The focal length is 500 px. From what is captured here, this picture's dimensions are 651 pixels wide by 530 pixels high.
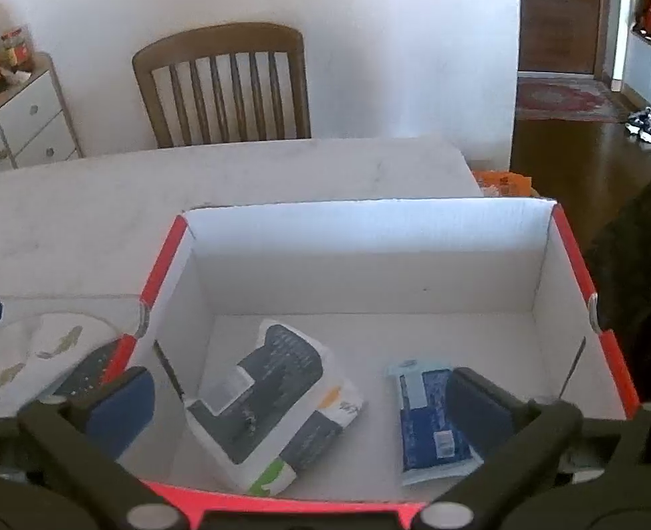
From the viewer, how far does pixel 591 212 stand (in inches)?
68.25

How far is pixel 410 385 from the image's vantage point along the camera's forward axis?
0.335 metres

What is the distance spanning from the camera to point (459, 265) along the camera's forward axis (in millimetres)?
369

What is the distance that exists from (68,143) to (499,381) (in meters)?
1.394

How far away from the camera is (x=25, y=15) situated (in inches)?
42.96

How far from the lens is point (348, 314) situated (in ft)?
1.347

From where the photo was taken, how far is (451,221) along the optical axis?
0.346 m

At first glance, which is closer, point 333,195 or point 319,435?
point 319,435

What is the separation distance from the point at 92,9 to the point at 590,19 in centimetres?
273.5

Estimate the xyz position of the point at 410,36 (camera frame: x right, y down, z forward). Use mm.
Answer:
(221, -577, 1159)

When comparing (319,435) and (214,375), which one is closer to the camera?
(319,435)

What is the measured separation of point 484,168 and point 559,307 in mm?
1170

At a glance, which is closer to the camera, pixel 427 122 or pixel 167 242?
pixel 167 242

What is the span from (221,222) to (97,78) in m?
1.155

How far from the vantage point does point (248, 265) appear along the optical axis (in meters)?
0.384

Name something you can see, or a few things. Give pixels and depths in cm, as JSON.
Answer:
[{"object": "wooden chair", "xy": [223, 81], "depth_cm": 124.7}, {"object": "fish-patterned mat", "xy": [39, 349], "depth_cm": 41.1}, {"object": "white-and-grey packet", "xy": [273, 403], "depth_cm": 29.8}, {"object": "blue packet", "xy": [420, 423], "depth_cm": 31.2}]

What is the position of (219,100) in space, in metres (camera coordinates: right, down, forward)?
(-0.281, -0.440, 1.259)

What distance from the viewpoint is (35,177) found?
0.681 metres
